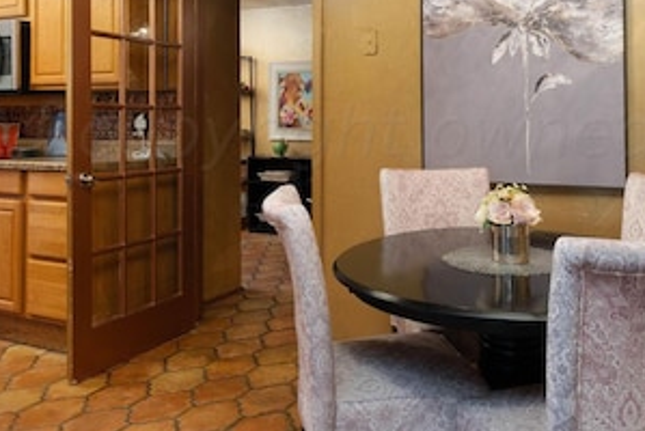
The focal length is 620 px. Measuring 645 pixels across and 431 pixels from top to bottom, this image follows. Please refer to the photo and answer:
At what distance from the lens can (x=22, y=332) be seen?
3460 millimetres

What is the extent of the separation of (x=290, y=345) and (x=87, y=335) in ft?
3.16

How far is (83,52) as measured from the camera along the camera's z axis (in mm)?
2761

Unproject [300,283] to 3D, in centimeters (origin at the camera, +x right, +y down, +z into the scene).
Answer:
(-4, 15, 151)

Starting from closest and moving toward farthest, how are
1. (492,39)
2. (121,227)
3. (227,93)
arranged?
(492,39), (121,227), (227,93)

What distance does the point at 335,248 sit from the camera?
10.4ft

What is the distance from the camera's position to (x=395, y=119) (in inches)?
115

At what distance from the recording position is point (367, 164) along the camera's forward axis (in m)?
3.03

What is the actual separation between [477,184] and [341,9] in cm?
115

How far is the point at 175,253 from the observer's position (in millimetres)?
3519

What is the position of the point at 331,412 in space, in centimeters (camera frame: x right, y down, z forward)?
(3, 46, 156)

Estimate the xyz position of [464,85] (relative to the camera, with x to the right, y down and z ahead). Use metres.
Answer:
(0.65, -0.59, 2.68)

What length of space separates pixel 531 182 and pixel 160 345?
2.05m

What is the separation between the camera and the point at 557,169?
2531 millimetres

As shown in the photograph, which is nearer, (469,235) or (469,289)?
(469,289)

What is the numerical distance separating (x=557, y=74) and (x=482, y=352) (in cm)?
131

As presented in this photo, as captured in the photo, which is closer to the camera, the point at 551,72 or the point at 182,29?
the point at 551,72

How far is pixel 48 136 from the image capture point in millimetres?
4033

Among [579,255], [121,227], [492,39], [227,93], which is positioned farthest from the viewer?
[227,93]

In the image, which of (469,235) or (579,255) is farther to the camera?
(469,235)

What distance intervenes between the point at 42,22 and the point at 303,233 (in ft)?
9.27

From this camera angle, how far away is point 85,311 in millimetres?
2933

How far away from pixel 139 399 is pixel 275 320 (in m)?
1.09
